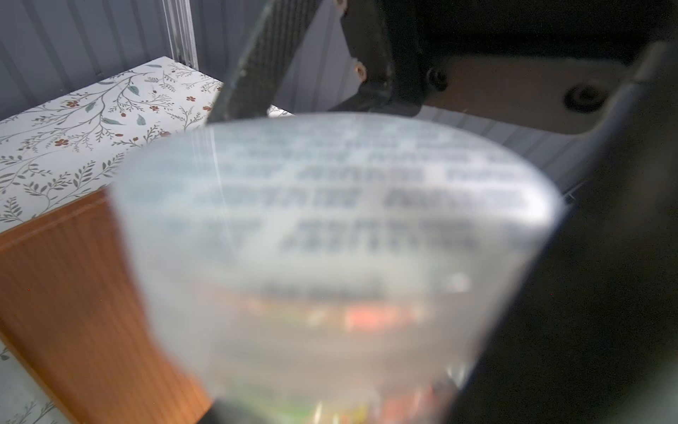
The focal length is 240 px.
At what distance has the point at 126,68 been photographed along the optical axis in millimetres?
493

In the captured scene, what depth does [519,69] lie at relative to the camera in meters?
0.07

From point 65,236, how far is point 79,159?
12.9 cm

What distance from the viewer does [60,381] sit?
0.21 m

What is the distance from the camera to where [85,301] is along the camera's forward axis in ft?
0.82

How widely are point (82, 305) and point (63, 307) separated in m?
0.01

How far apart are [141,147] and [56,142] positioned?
0.10 metres

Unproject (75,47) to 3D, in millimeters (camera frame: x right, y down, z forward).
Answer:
(-445, -258, 400)

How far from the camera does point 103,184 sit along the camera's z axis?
333 millimetres

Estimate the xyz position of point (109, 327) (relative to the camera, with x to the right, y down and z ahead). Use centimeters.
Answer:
(-23.4, 11.1, 24.2)

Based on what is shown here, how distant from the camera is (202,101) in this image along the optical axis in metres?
0.50

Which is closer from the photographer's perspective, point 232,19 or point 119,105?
point 119,105

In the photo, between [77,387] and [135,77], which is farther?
[135,77]

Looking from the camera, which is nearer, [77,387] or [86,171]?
[77,387]

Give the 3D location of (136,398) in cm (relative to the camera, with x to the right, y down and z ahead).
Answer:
(-18.7, 16.2, 21.9)

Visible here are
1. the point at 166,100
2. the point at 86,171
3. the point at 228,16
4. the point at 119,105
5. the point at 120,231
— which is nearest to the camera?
the point at 120,231

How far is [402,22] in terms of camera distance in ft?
0.24

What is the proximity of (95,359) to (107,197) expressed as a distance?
0.19 metres

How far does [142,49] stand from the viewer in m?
0.51

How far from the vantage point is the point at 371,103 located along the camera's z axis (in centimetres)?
8.9

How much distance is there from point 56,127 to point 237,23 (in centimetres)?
38.0

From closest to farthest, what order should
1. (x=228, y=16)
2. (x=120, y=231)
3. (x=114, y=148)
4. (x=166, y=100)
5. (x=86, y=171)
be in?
(x=120, y=231), (x=86, y=171), (x=114, y=148), (x=166, y=100), (x=228, y=16)

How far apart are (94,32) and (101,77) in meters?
0.07
